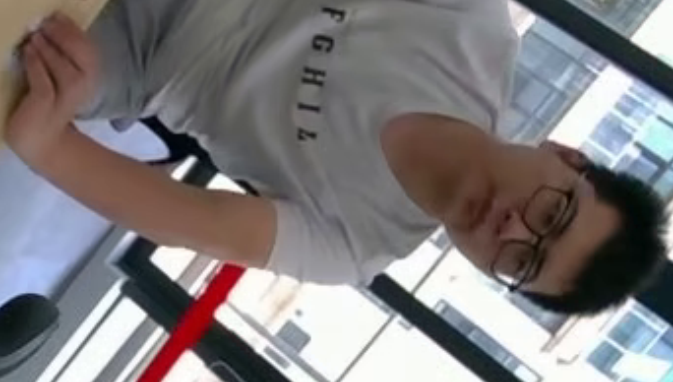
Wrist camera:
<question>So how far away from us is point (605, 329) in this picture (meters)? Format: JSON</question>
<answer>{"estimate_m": 3.777}</answer>
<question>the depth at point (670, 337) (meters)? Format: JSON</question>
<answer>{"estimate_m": 3.712}</answer>
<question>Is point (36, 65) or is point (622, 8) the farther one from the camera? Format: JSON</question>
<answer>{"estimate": "point (622, 8)"}</answer>
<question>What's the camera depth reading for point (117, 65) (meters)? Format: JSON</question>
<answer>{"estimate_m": 1.076}</answer>
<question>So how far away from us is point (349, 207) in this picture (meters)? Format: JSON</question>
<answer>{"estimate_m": 1.032}</answer>
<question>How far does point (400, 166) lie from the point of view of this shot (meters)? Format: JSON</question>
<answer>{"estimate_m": 1.015}</answer>
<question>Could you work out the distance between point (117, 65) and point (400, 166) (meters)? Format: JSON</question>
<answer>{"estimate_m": 0.380}</answer>
